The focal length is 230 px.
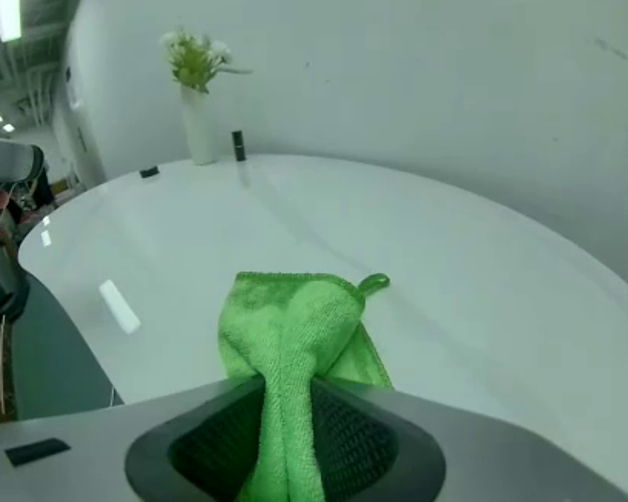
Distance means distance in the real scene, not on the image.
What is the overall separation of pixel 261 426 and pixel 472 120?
1.684 ft

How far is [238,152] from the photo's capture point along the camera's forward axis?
53.0 centimetres

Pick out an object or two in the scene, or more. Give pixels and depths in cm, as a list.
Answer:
- green cloth [295, 330]: 11.1 cm

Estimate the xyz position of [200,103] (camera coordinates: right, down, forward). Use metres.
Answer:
(-0.258, -0.352, 0.458)

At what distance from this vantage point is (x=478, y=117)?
34.0cm

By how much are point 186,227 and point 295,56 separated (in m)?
0.483

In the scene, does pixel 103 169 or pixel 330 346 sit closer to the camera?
pixel 330 346

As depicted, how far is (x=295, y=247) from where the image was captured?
0.757 ft

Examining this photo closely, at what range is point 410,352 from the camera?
0.132 m

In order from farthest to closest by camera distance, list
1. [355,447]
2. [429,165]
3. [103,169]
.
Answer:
[103,169], [429,165], [355,447]

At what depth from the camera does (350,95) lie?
447 mm

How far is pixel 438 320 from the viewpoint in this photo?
15.2 cm

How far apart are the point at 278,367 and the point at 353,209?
0.796 ft

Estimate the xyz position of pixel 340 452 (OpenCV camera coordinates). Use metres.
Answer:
(0.012, 0.082, 0.075)

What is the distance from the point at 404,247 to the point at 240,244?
0.172 metres

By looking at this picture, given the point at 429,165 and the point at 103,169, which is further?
the point at 103,169

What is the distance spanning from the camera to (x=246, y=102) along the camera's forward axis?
58.7 cm

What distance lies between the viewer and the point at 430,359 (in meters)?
0.126
